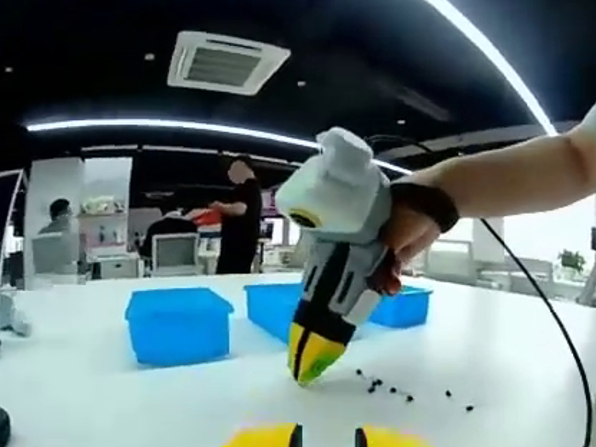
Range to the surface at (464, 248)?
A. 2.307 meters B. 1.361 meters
A

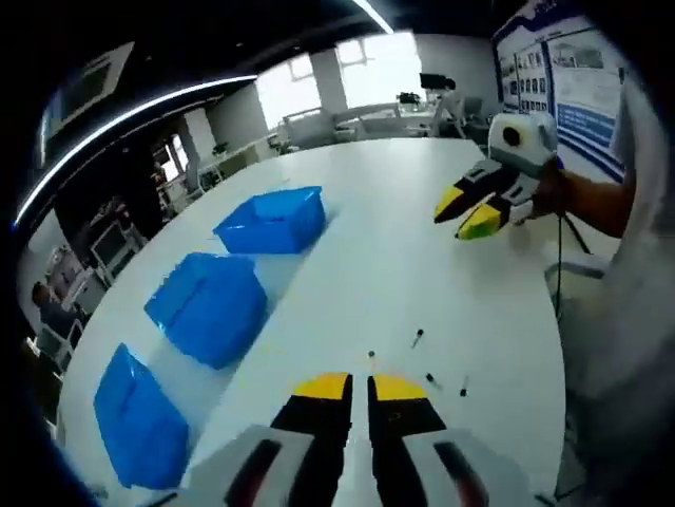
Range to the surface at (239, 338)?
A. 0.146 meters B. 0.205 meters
B

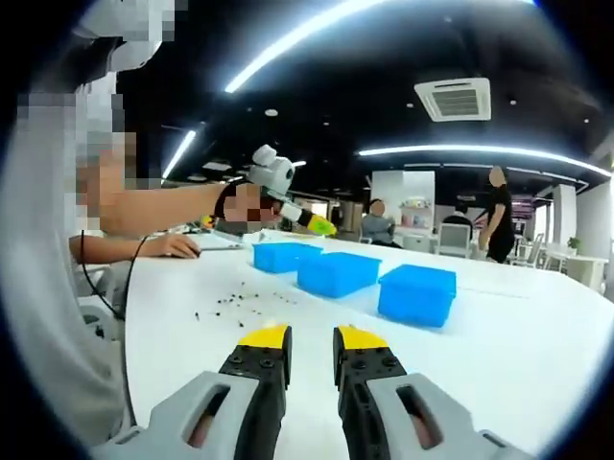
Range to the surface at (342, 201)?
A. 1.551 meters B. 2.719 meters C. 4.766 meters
C

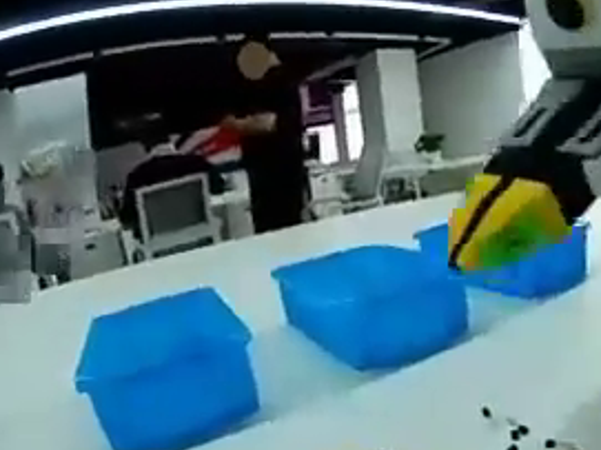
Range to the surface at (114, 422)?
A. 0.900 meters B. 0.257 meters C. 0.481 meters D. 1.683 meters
B

